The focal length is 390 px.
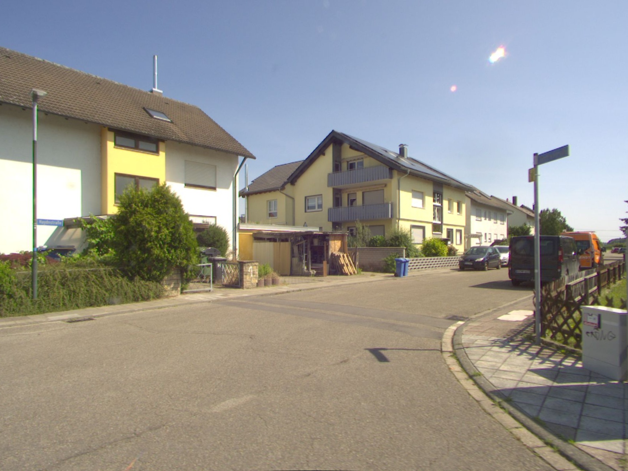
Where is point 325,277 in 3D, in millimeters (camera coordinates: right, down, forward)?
(594, 2105, 20132)

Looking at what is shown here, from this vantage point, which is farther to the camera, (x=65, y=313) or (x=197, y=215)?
(x=197, y=215)

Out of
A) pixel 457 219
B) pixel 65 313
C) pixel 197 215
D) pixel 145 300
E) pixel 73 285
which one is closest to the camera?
pixel 65 313

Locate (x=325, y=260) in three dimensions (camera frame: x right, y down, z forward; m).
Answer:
(0.66, 1.36, 21.81)

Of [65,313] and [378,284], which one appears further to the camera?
[378,284]

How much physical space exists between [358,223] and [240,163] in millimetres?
12868

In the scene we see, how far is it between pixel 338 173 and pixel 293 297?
2078 centimetres

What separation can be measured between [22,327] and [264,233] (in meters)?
15.6

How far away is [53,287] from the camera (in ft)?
31.8

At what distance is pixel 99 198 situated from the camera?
56.4 ft

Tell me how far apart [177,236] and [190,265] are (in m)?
1.32

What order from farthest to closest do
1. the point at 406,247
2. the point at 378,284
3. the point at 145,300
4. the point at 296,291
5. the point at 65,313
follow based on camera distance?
the point at 406,247, the point at 378,284, the point at 296,291, the point at 145,300, the point at 65,313

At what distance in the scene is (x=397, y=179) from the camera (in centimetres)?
2869

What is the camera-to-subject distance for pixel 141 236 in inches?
441

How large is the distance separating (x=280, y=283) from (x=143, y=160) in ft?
28.1

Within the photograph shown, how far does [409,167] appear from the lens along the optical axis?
28.7 m

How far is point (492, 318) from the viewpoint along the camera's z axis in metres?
8.53

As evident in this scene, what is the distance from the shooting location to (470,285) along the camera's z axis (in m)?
16.0

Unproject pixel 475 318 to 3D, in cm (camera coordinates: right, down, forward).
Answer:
(366, 181, 875)

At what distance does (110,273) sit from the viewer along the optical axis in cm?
1088

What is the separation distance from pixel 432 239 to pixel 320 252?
10.6m

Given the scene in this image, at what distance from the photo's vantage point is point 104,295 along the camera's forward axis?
10414mm

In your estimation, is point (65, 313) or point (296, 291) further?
point (296, 291)
